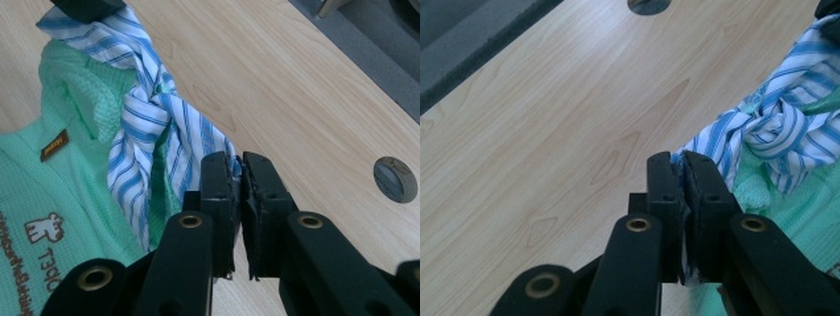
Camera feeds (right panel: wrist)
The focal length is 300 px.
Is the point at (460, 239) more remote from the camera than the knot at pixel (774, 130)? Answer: yep
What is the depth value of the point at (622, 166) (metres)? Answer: Its depth is about 0.252 metres.
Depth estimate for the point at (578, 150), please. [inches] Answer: Looks like 10.4 inches.
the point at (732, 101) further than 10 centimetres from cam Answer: yep
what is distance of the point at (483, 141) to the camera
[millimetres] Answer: Its depth is about 284 millimetres.
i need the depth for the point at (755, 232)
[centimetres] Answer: Depth: 6.5 centimetres.
